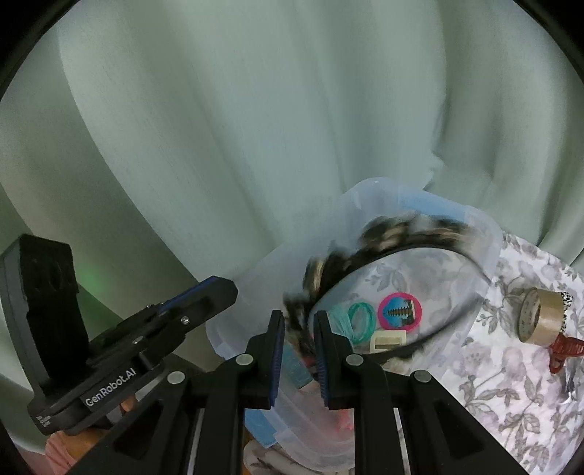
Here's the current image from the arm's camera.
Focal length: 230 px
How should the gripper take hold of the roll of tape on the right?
Grip it gently around its outer sides so that it isn't crushed and doesn't roll away.
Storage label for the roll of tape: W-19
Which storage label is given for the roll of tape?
W-19
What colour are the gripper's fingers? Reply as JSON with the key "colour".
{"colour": "black"}
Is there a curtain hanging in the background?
Yes, a pale curtain hangs in the background.
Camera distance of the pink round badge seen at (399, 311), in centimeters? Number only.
31.3
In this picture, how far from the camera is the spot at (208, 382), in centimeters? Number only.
7.0
